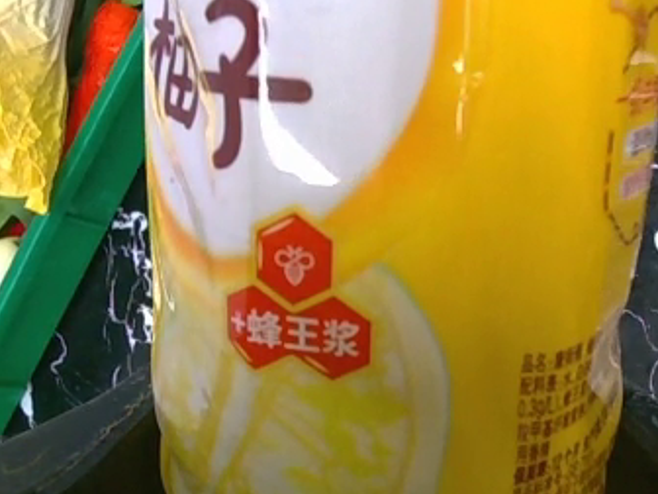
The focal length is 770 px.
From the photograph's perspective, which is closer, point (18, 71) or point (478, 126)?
point (478, 126)

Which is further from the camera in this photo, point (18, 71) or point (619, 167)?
point (18, 71)

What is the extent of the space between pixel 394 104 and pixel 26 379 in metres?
0.529

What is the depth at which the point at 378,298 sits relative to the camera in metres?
0.069

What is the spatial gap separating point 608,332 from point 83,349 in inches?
19.39

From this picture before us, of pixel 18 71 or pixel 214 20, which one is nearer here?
pixel 214 20

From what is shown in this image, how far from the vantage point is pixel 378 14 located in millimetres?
64

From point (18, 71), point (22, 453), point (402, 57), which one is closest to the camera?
point (402, 57)

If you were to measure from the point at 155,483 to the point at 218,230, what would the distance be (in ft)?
0.165

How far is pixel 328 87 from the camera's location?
6.6cm

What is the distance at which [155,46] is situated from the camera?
77 millimetres

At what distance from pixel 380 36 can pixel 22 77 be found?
1.403 ft

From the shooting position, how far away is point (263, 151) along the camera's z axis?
2.70 inches

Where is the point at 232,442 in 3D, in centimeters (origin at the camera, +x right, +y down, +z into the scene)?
(-1.0, 2.0, 7.8)

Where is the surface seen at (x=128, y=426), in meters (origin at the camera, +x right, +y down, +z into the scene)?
(-0.026, 0.023, 0.100)

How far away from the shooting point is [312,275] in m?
0.070

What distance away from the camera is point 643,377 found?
13.56 inches

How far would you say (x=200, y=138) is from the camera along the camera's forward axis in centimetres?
7.2

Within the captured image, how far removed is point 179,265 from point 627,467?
6.1 centimetres

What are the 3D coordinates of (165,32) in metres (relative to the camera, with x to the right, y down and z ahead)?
(-0.015, -0.020, 0.074)

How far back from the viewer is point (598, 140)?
68 mm

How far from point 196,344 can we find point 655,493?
2.15 inches

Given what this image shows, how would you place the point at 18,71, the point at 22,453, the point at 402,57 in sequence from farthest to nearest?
the point at 18,71 > the point at 22,453 > the point at 402,57
